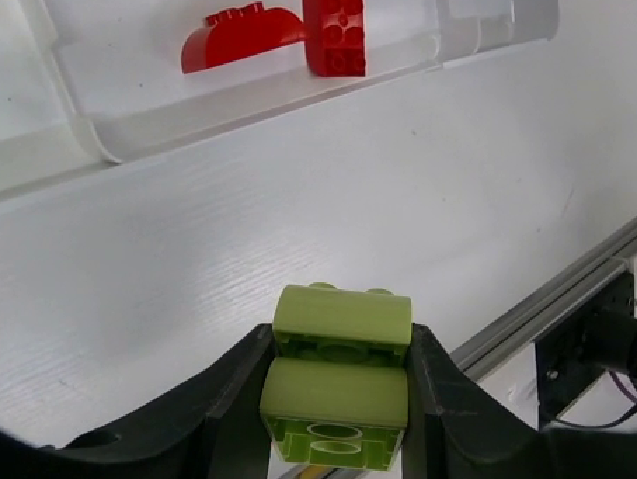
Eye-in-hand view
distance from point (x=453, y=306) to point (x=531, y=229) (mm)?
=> 119 millimeters
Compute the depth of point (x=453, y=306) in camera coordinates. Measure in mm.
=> 467 millimeters
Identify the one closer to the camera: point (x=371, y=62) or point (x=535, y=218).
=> point (x=371, y=62)
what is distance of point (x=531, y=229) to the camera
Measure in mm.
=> 515 millimeters
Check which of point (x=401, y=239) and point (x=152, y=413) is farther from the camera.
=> point (x=401, y=239)
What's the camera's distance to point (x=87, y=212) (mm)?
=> 288 millimeters
